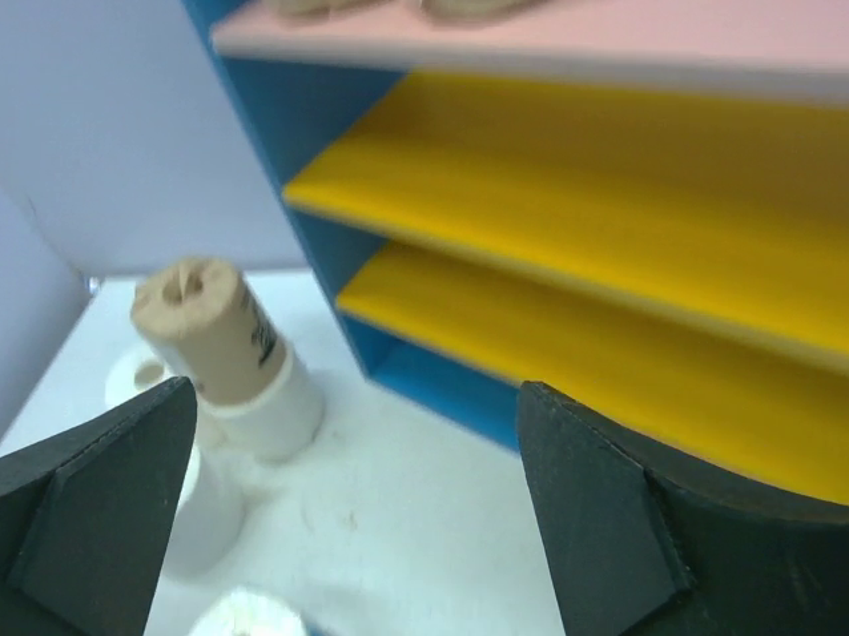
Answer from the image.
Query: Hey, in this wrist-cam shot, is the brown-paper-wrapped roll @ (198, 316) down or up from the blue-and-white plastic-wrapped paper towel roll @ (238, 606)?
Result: Up.
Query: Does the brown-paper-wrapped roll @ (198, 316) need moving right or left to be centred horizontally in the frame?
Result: Right.
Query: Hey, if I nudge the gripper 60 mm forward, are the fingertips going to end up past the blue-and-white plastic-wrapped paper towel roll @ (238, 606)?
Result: Yes.
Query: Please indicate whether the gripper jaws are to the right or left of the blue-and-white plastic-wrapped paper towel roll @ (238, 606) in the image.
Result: Right.
